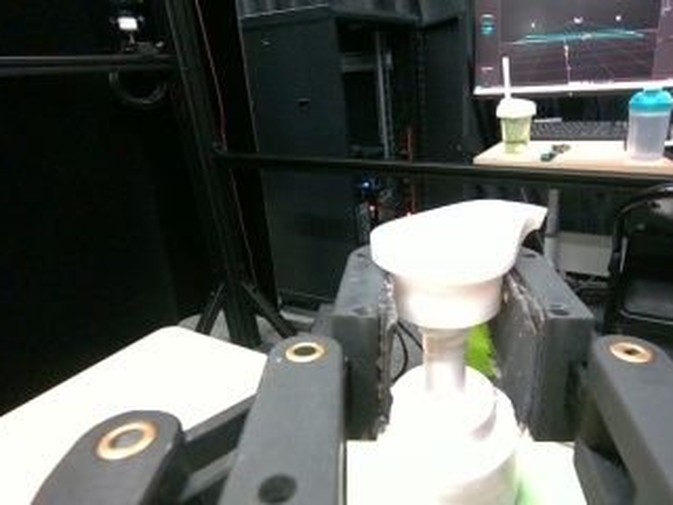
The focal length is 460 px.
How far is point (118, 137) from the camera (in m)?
1.35
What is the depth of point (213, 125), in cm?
143.8
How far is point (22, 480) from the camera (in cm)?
45.1
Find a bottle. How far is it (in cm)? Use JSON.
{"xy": [653, 99], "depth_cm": 97.3}
